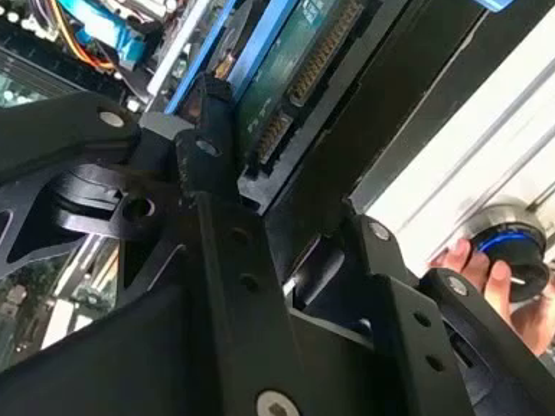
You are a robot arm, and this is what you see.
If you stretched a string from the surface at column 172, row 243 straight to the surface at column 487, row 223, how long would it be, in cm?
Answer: 42.3
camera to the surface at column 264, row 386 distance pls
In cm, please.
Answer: 6.8
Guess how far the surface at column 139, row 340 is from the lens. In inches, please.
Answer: 2.9
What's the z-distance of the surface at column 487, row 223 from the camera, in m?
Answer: 0.478
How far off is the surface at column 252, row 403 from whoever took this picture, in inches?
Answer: 2.6
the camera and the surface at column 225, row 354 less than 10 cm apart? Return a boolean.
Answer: true
